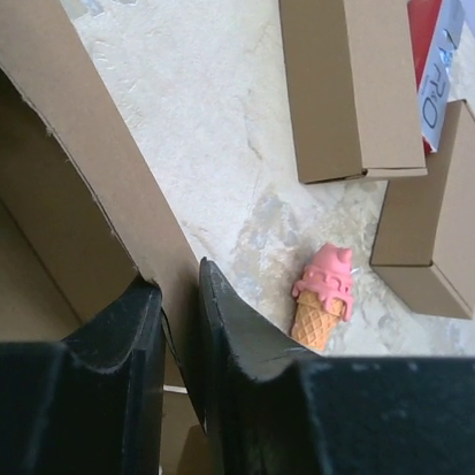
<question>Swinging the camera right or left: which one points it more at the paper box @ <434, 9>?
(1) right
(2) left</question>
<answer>(1)</answer>
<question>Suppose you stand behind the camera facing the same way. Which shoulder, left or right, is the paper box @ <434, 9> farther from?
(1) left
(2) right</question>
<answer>(1)</answer>
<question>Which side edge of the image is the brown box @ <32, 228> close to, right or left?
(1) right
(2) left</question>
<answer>(2)</answer>
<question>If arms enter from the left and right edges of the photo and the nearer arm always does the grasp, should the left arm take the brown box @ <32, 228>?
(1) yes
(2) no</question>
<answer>(1)</answer>
